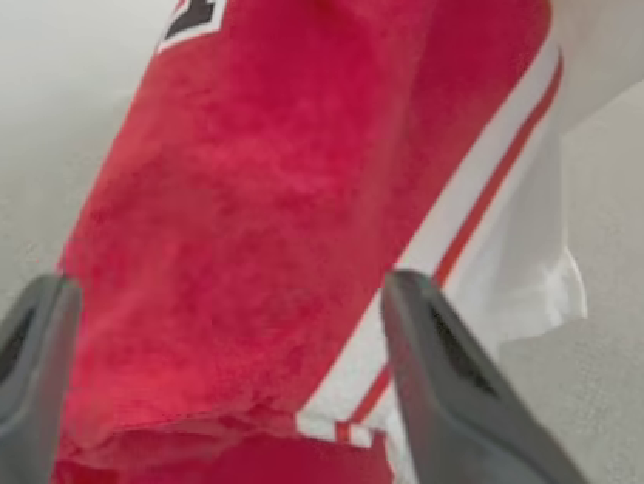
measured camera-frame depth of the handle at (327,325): handle not found
